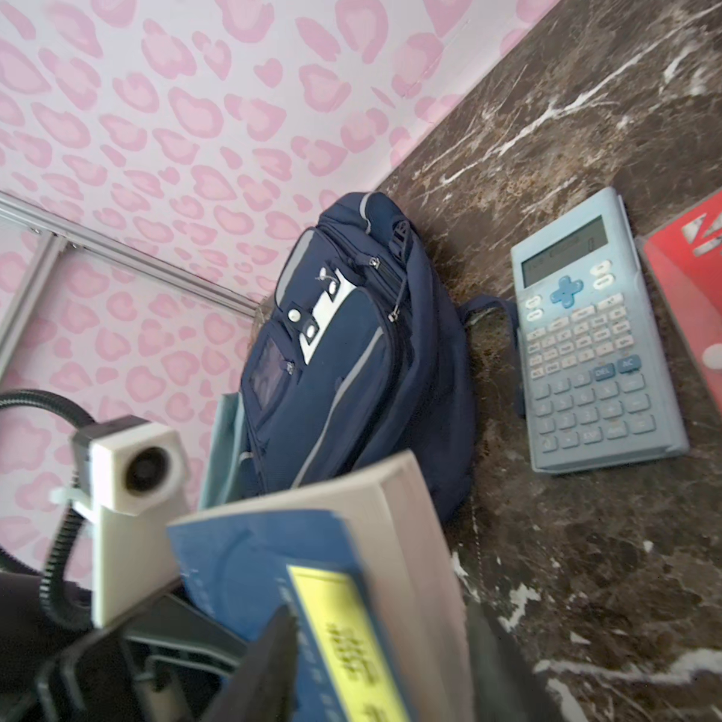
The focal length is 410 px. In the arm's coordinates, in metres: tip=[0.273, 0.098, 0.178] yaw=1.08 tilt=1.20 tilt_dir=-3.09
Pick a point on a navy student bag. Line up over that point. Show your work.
Navy student bag: pixel (354, 363)
Going straight down, the gripper lands at: (670, 583)
Gap right in the image ≈ -0.195 m
Gap up in the image ≈ 0.170 m
Image right, in the arm's axes = (cos(yaw), sin(yaw)) = (cos(1.08), sin(1.08)) = (0.471, 0.882)
Image up, in the arm's axes = (-sin(yaw), cos(yaw)) = (-0.882, 0.471)
Move = gap right * image right + gap up * image up = -0.195 * (0.471, 0.882) + 0.170 * (-0.882, 0.471) = (-0.242, -0.092) m
Goal = tip + move = (0.273, 0.098) + (-0.242, -0.092) = (0.031, 0.006) m
Distance to move = sqrt((-0.242)^2 + (-0.092)^2) = 0.259 m
Lined up already (within 0.02 m)? 0.259 >= 0.02, so no
